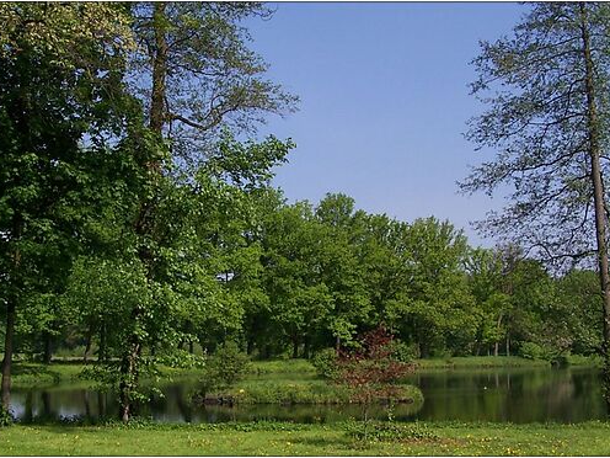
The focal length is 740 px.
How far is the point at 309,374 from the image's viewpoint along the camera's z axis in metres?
43.8

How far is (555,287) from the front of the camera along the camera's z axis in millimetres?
18439

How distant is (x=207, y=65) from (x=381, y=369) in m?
8.92

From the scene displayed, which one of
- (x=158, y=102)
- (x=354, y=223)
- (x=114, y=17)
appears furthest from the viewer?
(x=354, y=223)

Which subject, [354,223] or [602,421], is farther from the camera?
[354,223]

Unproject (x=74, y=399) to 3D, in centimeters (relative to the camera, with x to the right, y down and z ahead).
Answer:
(-979, 723, 3123)

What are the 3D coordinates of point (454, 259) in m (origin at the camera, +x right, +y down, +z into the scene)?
(11.53, 2.33, 57.90)

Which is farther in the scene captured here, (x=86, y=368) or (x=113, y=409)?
(x=113, y=409)

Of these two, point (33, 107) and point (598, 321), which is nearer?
point (33, 107)

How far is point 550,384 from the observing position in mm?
37692

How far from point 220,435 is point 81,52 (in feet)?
24.1

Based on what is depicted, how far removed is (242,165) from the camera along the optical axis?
15.6m

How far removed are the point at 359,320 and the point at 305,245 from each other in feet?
22.6

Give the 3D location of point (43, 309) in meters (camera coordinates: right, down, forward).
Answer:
(-8.48, 2.61, 23.83)

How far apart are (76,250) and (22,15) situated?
4.89 metres

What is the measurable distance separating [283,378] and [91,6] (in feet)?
105

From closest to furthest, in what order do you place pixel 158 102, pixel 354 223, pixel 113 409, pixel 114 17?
pixel 114 17 < pixel 158 102 < pixel 113 409 < pixel 354 223

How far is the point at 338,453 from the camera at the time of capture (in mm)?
10908

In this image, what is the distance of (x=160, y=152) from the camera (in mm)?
14725

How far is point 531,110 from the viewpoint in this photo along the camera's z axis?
1831cm

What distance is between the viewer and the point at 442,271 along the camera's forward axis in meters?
57.0

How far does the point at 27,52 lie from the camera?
1366 centimetres

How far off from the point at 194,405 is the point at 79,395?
6229 millimetres
